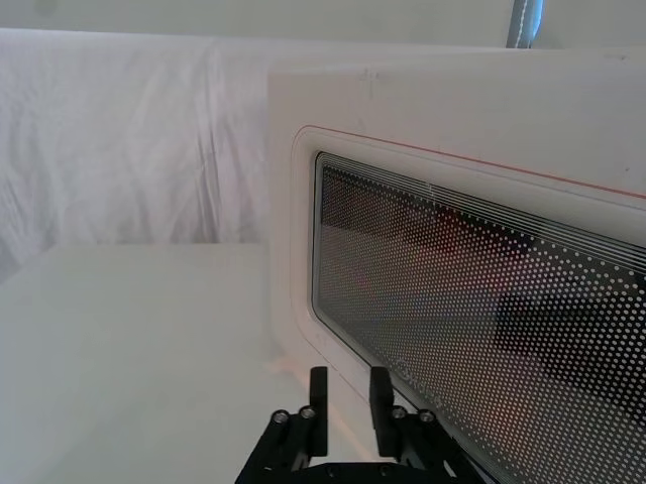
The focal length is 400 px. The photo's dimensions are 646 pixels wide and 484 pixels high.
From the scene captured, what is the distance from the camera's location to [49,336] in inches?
15.55

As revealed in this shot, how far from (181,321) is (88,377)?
10.3 centimetres

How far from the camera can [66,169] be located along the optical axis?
627 millimetres

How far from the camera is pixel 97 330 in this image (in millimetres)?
406

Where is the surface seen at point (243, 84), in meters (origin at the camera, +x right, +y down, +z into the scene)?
(-0.125, -0.242, 0.607)

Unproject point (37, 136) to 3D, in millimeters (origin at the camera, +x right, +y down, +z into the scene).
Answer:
(-439, -162, 604)

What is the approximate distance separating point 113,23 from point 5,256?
1.549ft

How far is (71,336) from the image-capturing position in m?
0.396

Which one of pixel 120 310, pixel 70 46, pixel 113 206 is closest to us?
pixel 120 310

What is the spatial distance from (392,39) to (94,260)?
0.702 meters

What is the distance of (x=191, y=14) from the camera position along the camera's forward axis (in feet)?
2.539

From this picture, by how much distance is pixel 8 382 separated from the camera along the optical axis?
33.5 cm

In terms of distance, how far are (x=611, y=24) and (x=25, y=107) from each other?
1.130 metres

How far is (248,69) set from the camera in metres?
0.601

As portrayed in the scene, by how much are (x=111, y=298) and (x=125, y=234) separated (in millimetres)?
242

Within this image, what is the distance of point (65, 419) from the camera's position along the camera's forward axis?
0.301 meters

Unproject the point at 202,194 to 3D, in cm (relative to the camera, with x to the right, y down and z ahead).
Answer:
(-20.5, -8.1, 66.2)

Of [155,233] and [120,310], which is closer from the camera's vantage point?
[120,310]

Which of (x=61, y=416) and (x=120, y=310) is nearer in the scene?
(x=61, y=416)

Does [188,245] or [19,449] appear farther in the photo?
[188,245]

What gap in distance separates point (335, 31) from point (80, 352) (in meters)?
0.740

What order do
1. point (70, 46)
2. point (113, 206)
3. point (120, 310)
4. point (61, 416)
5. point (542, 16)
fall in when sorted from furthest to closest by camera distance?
1. point (542, 16)
2. point (113, 206)
3. point (70, 46)
4. point (120, 310)
5. point (61, 416)

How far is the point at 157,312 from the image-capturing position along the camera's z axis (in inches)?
17.38
